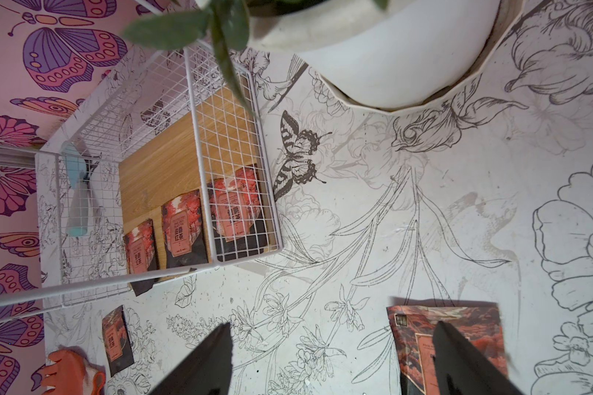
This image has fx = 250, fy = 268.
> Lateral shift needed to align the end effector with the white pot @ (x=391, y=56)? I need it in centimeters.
Something like 2.8 cm to the right.
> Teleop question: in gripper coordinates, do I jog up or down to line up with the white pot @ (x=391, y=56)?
The gripper should go up.
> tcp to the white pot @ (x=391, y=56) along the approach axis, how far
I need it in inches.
Approximately 2.9 in.
